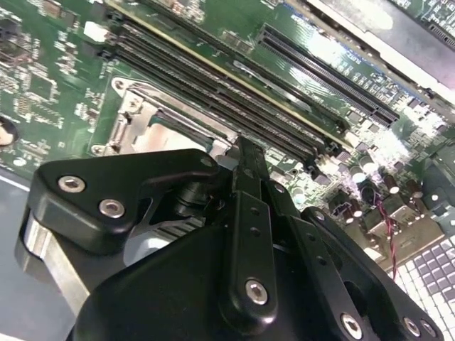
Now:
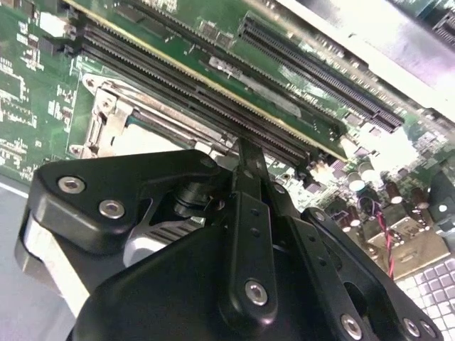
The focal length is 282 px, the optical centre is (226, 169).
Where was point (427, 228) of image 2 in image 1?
[422, 216]
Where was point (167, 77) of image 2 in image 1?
[191, 80]
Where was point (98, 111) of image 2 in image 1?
[124, 111]
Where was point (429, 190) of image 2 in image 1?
[421, 182]
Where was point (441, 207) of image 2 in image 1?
[433, 196]
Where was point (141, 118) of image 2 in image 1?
[164, 118]
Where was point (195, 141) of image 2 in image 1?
[212, 139]
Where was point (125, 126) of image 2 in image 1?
[148, 126]
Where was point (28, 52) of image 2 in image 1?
[63, 57]
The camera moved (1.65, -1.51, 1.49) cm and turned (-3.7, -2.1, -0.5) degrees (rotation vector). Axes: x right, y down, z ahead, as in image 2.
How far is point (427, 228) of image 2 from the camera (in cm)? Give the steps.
Match in image 1: (422, 216)
Lens distortion: small
Corrected for the turn = (422, 216) rotated by (3.7, 2.1, 0.5) degrees = (436, 200)
Parallax in y = 200 − 228 = -28 px
Pixels from centre = 200 − 169 = 31 px
Depth = (focal length × move down − pixels from centre × move ahead) / parallax = (282 × (-1.51) − 31 × 1.49) / (-28) = (-425.82 − 46.19) / (-28) = -472.01 / (-28) = 16.9 cm
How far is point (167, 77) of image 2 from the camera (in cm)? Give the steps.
Match in image 1: (191, 80)
Lens distortion: small
Corrected for the turn = (191, 80) rotated by (3.7, 2.1, 0.5) degrees = (202, 60)
Parallax in x = 202 − 167 = 35 px
Pixels from centre = 202 − 226 = -24 px
Depth = (focal length × move right − pixels from centre × move ahead) / parallax = (282 × 1.65 − (-24) × 1.49) / 35 = (465.3 − (-35.76)) / 35 = 501.06 / 35 = 14.3 cm
